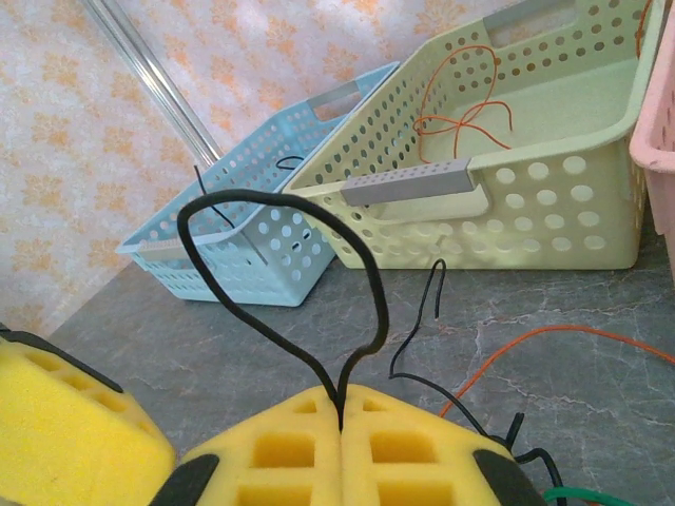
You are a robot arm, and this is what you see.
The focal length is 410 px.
1. How far off is point <486, 18> from whoever took this picture?
[A] 84 cm
[B] 175 cm
[C] 40 cm
[C]
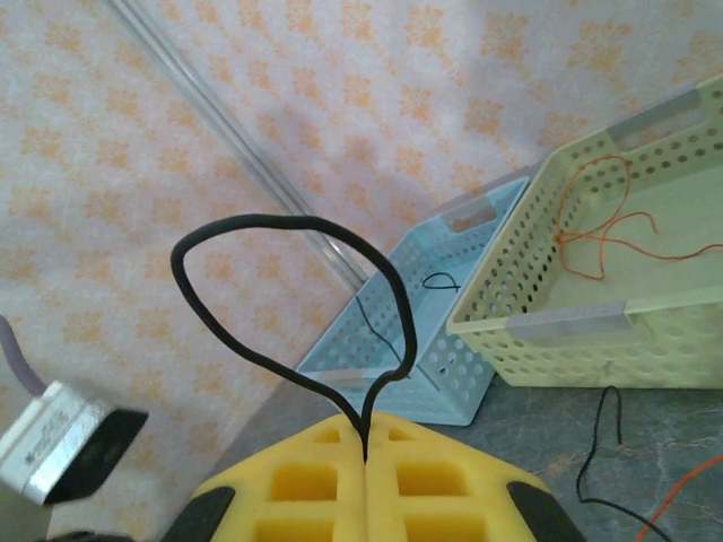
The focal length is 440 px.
2. How far off is point <547, 166> from whoever took this picture?
[A] 49 cm
[B] 103 cm
[A]
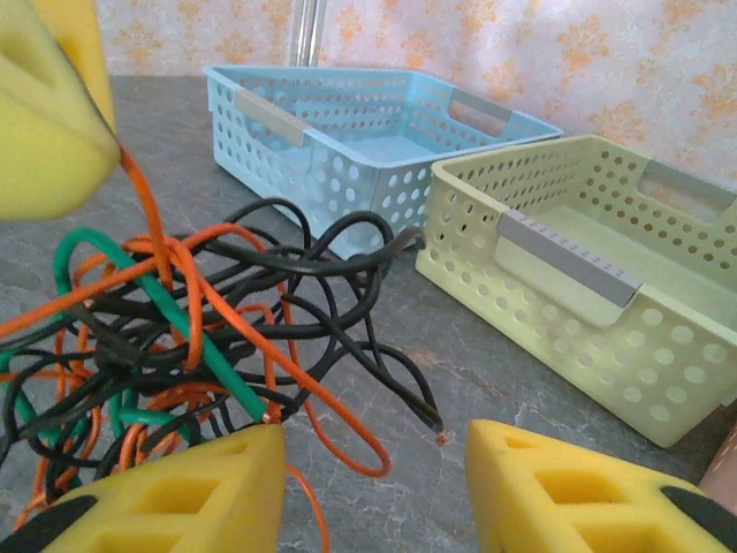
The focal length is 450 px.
3. How far off is point <413, 61> from whoever took this picture?
[A] 32 cm
[B] 62 cm
[B]
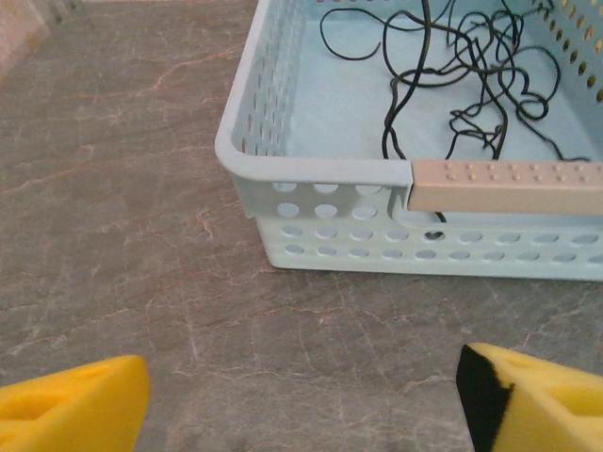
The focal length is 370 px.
4. How far off is point <44, 272> from whoever took this picture?
[A] 32 cm
[B] 20 cm
[C] 51 cm
[B]
